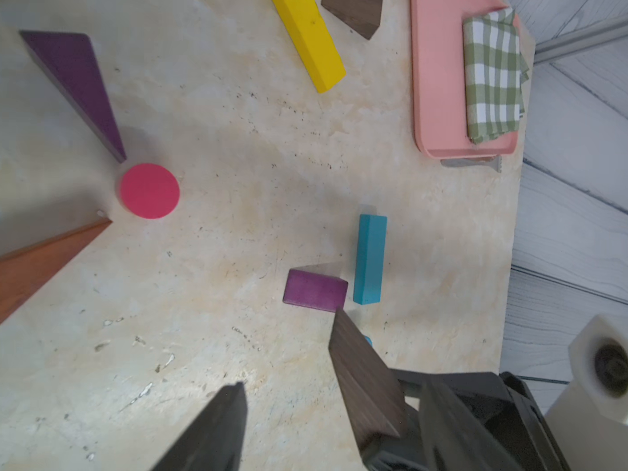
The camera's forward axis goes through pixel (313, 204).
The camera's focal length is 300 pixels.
1. Position of the teal bar w.r.t. the fingertips, camera axes x forward, y left, z up, in m.
(0.223, -0.047, 0.017)
2. Position of the pink cylinder w.r.t. the fingertips, camera axes x forward, y left, z up, in m.
(0.075, 0.100, 0.068)
